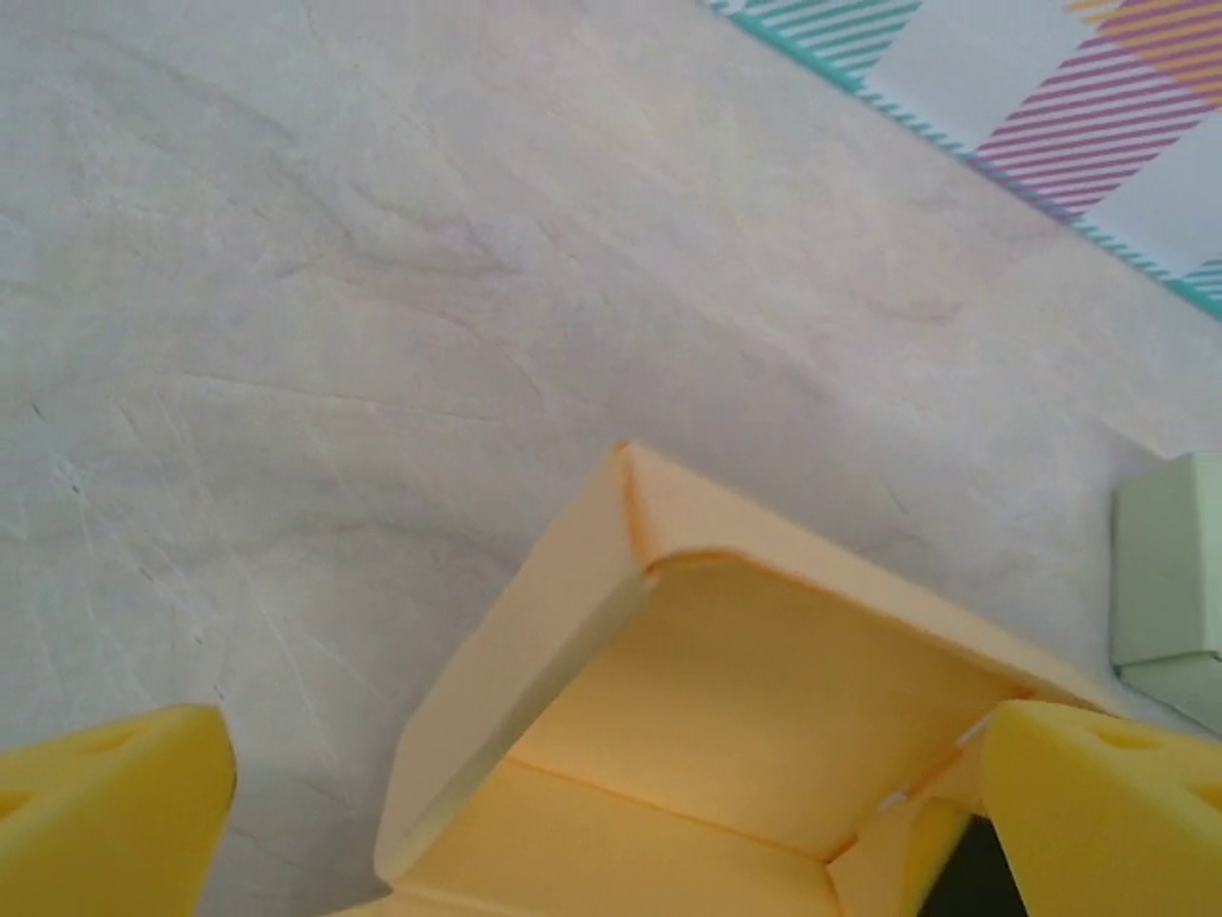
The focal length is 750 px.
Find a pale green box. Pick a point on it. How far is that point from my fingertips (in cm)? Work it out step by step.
Where the fingertips would meet: at (606, 744), depth ≈ 9.3 cm
Pale green box: at (1169, 511), depth ≈ 33.6 cm
Ahead = object depth - fingertip depth = 33.6 - 9.3 = 24.3 cm
Right of the fingertips ≈ 25.7 cm
Down from the fingertips ≈ -1.3 cm
Distance = √(ahead² + right² + down²) = √(24.3² + 25.7² + (-1.3)²) = 35.4 cm
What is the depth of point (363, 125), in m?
0.303
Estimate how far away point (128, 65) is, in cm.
27.5
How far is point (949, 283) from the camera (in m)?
0.397
